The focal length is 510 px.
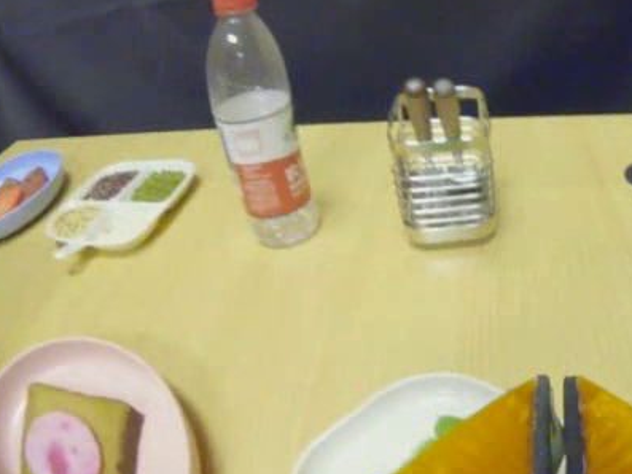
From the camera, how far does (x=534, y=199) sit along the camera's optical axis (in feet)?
1.411

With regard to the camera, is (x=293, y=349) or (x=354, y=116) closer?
(x=293, y=349)

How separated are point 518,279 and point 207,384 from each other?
9.60 inches

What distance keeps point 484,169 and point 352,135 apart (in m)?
0.276

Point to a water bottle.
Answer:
[261,126]

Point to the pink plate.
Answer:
(171, 466)

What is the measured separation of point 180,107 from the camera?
833mm

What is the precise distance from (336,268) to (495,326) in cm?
14.2

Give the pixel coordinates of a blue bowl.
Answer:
(8, 196)

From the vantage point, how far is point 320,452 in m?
0.272

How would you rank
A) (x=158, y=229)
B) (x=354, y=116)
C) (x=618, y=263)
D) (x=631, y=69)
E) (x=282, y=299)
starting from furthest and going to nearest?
1. (x=354, y=116)
2. (x=631, y=69)
3. (x=158, y=229)
4. (x=282, y=299)
5. (x=618, y=263)

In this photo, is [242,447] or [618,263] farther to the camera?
[618,263]

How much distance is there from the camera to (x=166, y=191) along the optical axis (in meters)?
0.559

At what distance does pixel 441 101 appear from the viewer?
11.60 inches

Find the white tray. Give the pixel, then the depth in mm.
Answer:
(366, 436), 273 mm

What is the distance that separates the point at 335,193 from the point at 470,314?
225mm

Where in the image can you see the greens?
(448, 425)

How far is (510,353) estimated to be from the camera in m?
0.297

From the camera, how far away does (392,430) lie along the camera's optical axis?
0.893 ft

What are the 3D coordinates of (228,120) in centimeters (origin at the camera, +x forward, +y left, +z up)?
(38.7, 7.3, 9.6)

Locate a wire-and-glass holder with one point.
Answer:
(443, 190)

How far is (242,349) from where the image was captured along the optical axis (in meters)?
0.362

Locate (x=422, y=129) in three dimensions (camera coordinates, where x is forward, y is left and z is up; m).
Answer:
(0.323, -0.069, 0.080)
